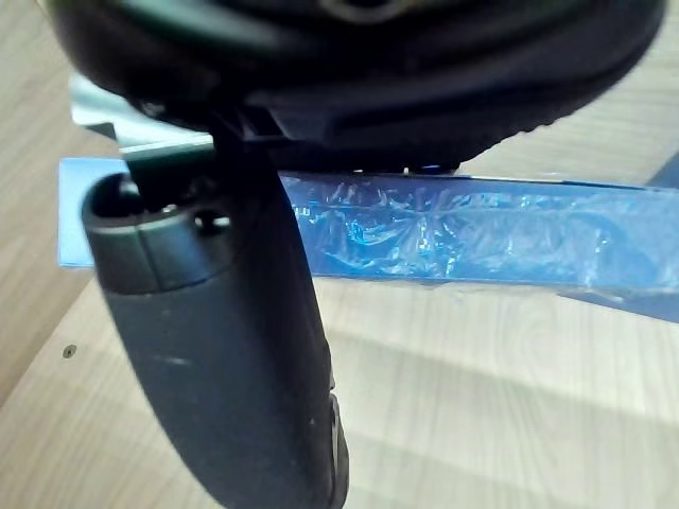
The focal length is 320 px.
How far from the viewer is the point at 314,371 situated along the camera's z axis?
6.6cm

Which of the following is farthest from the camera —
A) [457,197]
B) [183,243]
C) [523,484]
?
[523,484]

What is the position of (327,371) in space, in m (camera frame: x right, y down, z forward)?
(-0.005, 0.027, 0.077)

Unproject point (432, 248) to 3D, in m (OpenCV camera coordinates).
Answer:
(0.025, -0.003, 0.092)

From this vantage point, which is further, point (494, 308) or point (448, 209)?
point (494, 308)

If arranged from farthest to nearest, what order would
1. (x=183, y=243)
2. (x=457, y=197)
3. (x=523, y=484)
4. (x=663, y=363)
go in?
(x=663, y=363), (x=523, y=484), (x=457, y=197), (x=183, y=243)

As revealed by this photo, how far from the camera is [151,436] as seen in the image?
0.274 meters

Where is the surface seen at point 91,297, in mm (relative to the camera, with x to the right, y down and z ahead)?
(-280, 42, 351)

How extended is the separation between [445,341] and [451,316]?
0.027 meters

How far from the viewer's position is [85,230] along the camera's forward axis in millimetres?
44

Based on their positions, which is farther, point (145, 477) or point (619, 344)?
point (619, 344)

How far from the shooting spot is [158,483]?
0.836 feet

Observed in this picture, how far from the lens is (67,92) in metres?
0.282

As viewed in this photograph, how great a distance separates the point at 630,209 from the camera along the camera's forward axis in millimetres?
91

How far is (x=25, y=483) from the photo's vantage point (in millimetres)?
259

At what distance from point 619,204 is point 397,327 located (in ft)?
0.773

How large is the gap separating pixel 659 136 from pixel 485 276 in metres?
0.251

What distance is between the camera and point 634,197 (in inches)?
3.57

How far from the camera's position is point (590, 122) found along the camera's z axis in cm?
23.9

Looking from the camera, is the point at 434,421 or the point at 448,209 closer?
the point at 448,209

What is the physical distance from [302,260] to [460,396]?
0.874 ft

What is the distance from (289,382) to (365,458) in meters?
0.242

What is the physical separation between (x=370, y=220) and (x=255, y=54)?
0.056 m
